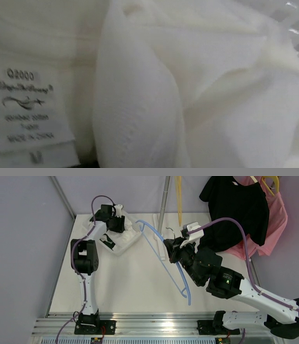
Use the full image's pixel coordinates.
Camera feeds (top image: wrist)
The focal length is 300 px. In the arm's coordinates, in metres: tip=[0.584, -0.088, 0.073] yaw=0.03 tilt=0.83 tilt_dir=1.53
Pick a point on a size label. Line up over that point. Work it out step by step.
Size label: at (30, 120)
Going straight down, the gripper lands at: (148, 161)
Error right in the picture ~ -0.042 m
Error up in the picture ~ 0.021 m
Picture right, in the arm's axes = (cos(yaw), sin(yaw)) = (cos(0.03), sin(0.03)) = (1.000, 0.030)
Picture up, in the arm's axes = (-sin(yaw), cos(yaw)) = (-0.030, 1.000)
Move = error right * picture right + error up * picture up = -0.042 * (1.000, 0.030) + 0.021 * (-0.030, 1.000) = (-0.043, 0.020) m
Target = tip + move = (0.584, -0.088) + (-0.043, 0.020) = (0.541, -0.068) m
Distance to move = sqrt((-0.043)**2 + 0.020**2) = 0.047 m
Lined up before moving (within 0.02 m)? 0.047 >= 0.02, so no
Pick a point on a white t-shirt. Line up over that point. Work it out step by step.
White t-shirt: at (158, 89)
Going straight down, the gripper lands at: (148, 161)
Error right in the picture ~ -0.001 m
Error up in the picture ~ 0.031 m
Picture right, in the arm's axes = (cos(yaw), sin(yaw)) = (cos(0.03), sin(0.03)) = (1.000, 0.030)
Picture up, in the arm's axes = (-sin(yaw), cos(yaw)) = (-0.030, 1.000)
Move = error right * picture right + error up * picture up = -0.001 * (1.000, 0.030) + 0.031 * (-0.030, 1.000) = (-0.002, 0.031) m
Target = tip + move = (0.584, -0.088) + (-0.002, 0.031) = (0.582, -0.057) m
Distance to move = sqrt((-0.002)**2 + 0.031**2) = 0.031 m
Lined up before moving (within 0.02 m)? 0.031 >= 0.02, so no
